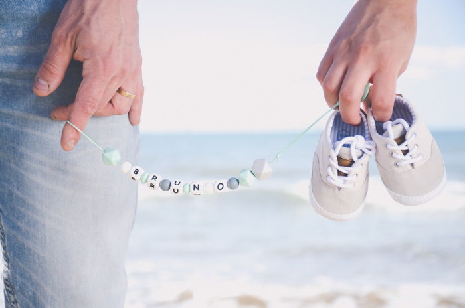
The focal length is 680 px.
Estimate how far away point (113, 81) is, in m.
0.57
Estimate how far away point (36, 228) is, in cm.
59.3
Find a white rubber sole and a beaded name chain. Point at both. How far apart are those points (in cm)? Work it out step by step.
White rubber sole: at (420, 198), depth ≈ 65.8 cm
Beaded name chain: at (202, 187), depth ≈ 66.1 cm
Offset across the image ≈ 21.0 cm
Depth offset = 66.1 - 65.8 = 0.3 cm
Total distance = √(offset across the image² + depth offset²) = √(21.0² + 0.3²) = 21.0 cm
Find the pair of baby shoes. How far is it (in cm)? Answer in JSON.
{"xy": [392, 156], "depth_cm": 64.8}
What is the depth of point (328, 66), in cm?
59.9
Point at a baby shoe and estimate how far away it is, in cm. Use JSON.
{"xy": [408, 155], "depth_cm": 64.8}
